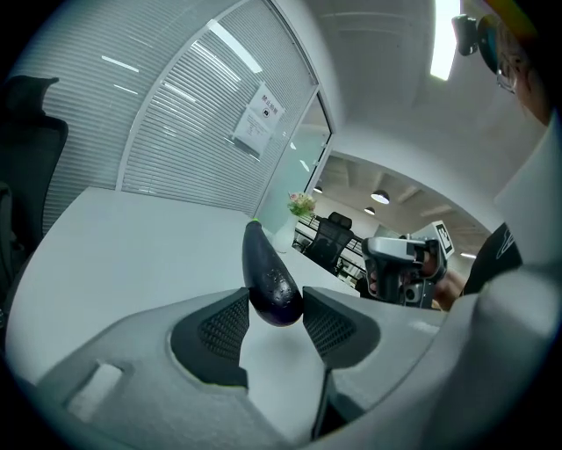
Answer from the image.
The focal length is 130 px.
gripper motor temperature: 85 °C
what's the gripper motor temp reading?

85 °C

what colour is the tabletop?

The tabletop is white.

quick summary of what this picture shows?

A fisheye wrist-camera view of a gripper with an eggplant between its jaws over a table in an office, with a person holding another device off to the right.

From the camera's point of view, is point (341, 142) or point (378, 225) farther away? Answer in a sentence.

That would be point (378, 225).

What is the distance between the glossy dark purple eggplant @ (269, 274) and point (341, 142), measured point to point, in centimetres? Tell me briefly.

~268 cm

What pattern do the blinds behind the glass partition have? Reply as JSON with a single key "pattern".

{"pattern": "horizontal stripes"}

